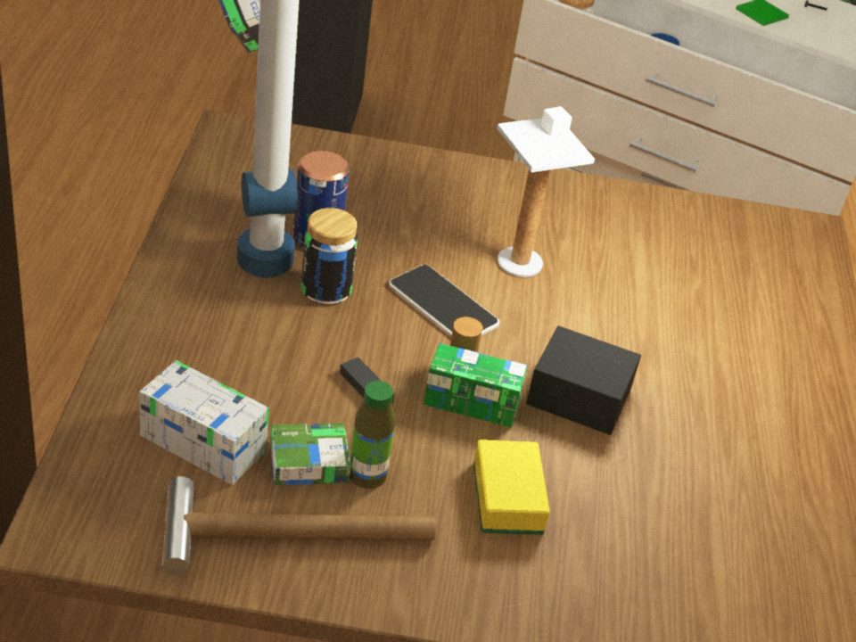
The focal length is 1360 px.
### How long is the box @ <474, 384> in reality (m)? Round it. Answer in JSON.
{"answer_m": 0.1}

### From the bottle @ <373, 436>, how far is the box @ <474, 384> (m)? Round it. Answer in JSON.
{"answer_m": 0.2}

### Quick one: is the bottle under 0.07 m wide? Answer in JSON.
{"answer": true}

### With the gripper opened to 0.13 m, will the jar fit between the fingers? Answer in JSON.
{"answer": true}

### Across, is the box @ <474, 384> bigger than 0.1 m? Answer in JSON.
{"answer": false}

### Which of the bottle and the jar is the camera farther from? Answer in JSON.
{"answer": "jar"}

